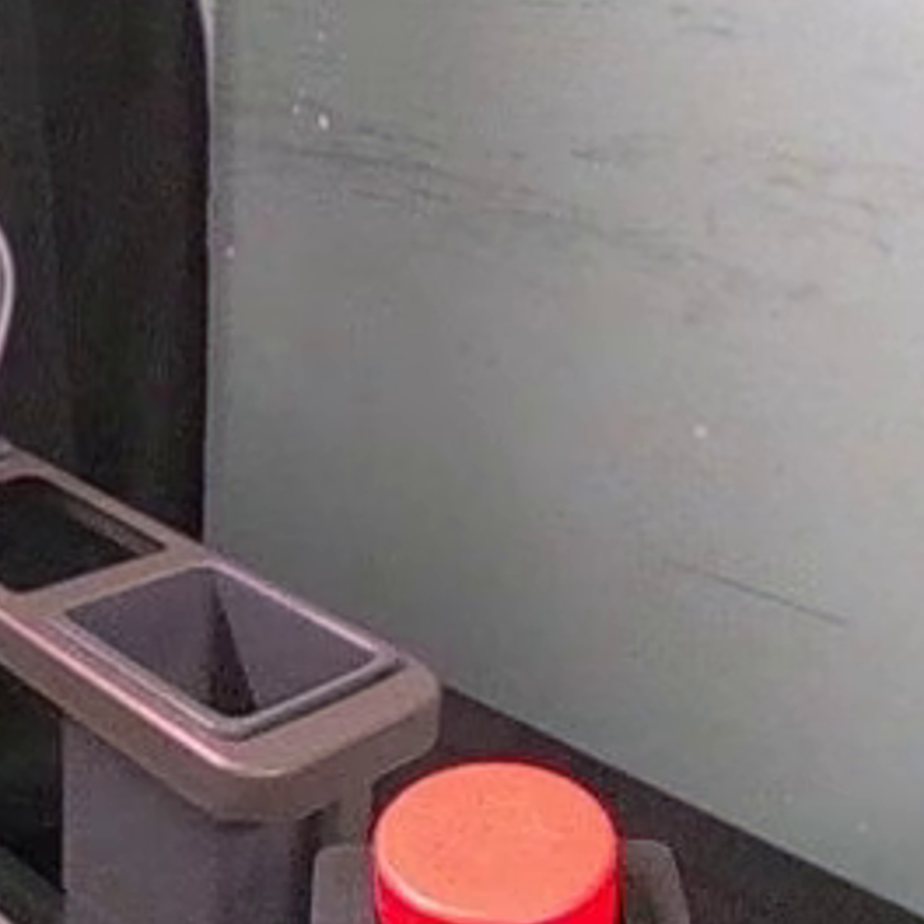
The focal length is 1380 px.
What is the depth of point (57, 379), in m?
1.063
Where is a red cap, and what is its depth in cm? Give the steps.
Location: (491, 904)
Endpoints: (376, 915), (621, 915)
Apparent span = 621 - 376 = 245 px
Physical span: about 2.4 cm
Distance = focal length * physical span / apparent span = 1380 * 2.4 / 245 = 13.5 cm
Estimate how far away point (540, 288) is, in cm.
88.8
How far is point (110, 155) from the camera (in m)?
1.008
